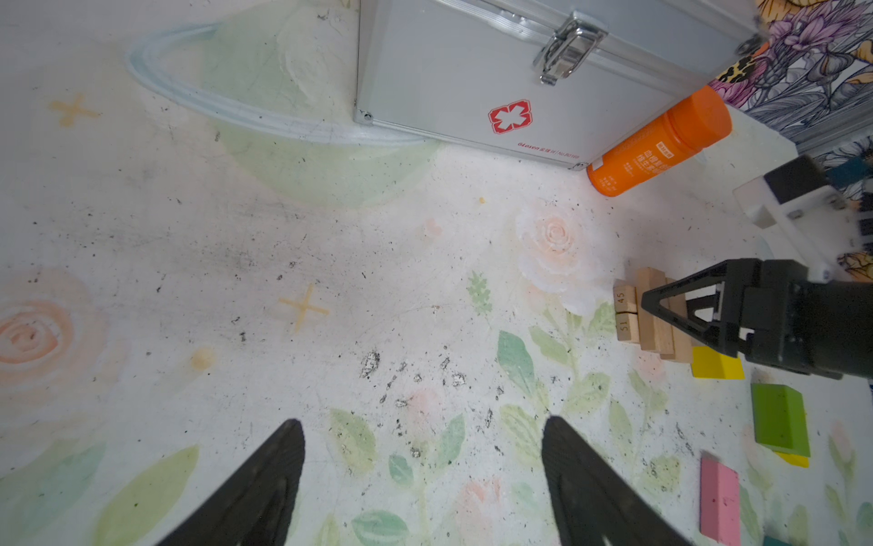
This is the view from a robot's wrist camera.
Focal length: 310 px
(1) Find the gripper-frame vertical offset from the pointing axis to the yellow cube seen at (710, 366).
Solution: In the gripper frame, the vertical correction needed to align with the yellow cube seen at (710, 366) is 0.142 metres down.
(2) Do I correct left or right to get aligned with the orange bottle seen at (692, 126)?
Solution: Looks like right.
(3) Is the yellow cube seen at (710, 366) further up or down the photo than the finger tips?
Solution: In the photo, the yellow cube seen at (710, 366) appears further up.
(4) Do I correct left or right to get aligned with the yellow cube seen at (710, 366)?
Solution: Looks like right.
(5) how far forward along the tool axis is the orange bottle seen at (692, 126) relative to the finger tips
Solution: The orange bottle seen at (692, 126) is 0.216 metres ahead.
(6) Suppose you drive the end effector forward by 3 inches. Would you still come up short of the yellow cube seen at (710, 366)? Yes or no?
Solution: Yes
